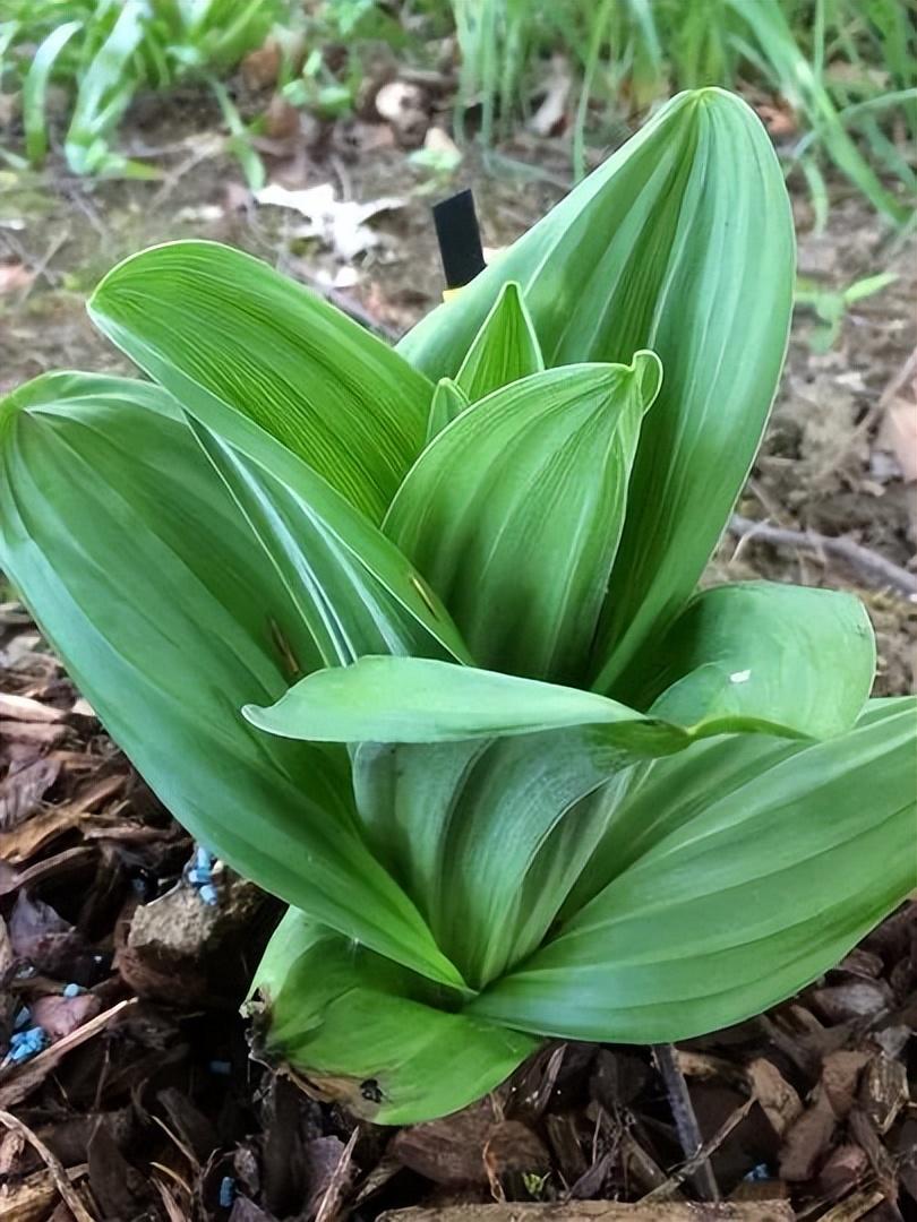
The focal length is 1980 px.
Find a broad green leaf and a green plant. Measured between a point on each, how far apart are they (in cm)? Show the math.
Broad green leaf: at (668, 300), depth ≈ 57.5 cm
Green plant: at (837, 303), depth ≈ 101.8 cm
Gap in the image plane ≈ 15.0 cm
Depth gap = 101.8 − 57.5 = 44.3 cm
Total distance = √(gap in the image plane² + depth gap²) = √(15.0² + 44.3²) = 46.8 cm
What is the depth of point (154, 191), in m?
1.082
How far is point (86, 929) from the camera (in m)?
0.698
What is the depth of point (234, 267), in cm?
54.8
